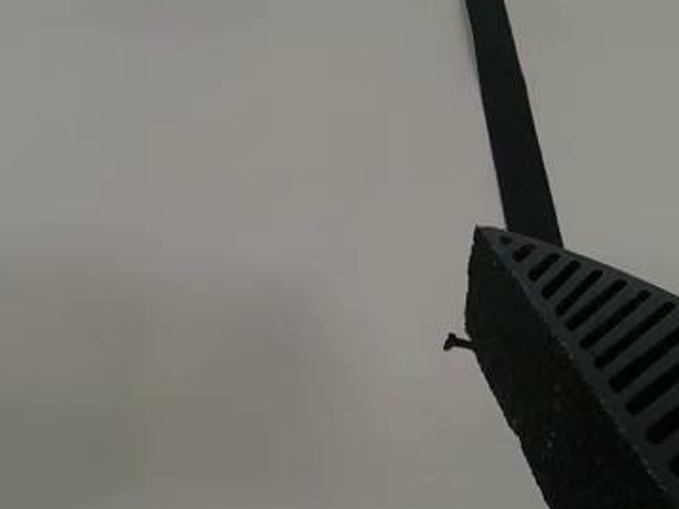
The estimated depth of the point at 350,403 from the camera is 0.297m.
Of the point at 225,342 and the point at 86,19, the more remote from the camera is the point at 86,19.
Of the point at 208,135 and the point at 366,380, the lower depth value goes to the point at 366,380.
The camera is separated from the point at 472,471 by 0.283m.
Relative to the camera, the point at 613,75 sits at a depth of 0.429m.
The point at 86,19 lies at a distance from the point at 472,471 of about 0.338m.
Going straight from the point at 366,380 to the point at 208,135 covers 0.158m.
